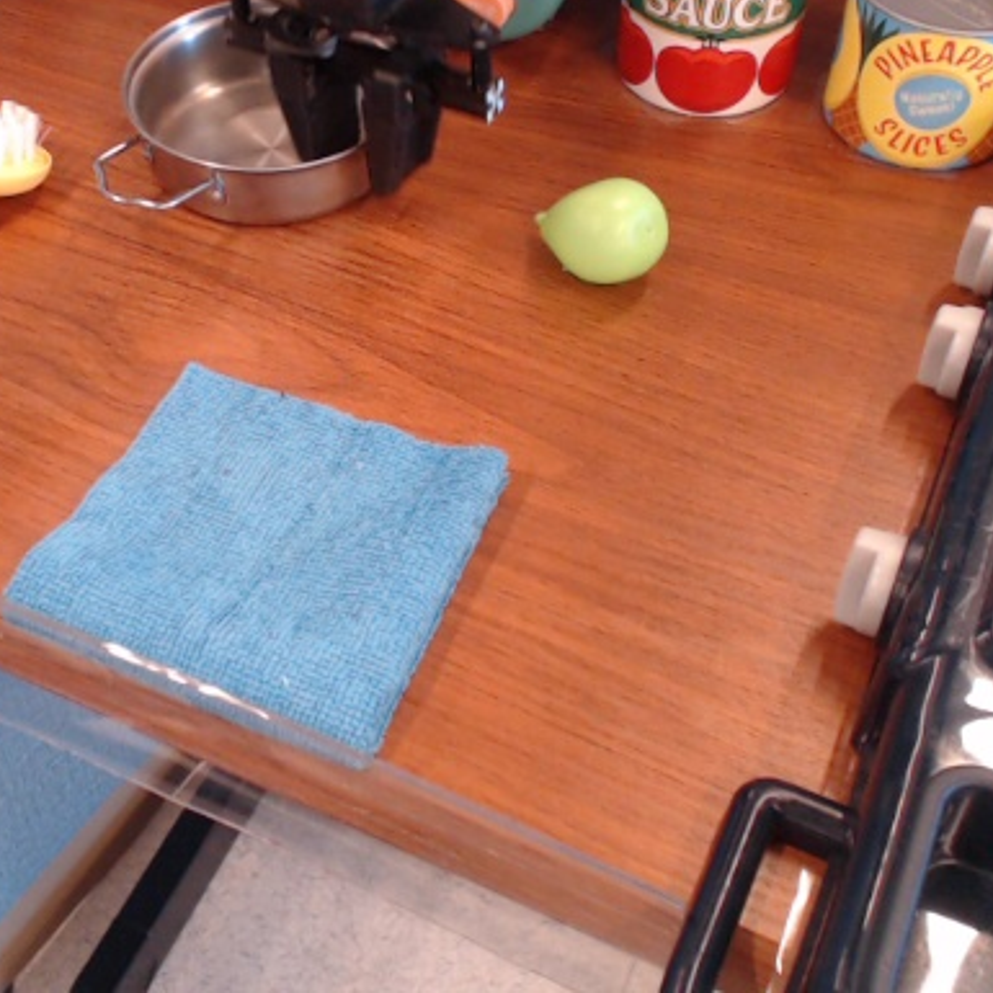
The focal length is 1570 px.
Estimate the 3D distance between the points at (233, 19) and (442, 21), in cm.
8.1
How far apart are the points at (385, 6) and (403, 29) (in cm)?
1.2
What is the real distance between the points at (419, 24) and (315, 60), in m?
0.05
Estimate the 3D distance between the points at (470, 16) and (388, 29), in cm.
2.5
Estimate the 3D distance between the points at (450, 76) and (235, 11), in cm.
8.2
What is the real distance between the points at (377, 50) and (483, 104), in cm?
4.2
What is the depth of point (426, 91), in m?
0.49
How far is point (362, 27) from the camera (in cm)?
47.6
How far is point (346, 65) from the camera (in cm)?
50.0
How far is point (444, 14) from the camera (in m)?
0.47
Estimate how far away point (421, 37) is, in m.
0.47
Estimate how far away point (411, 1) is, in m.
0.48
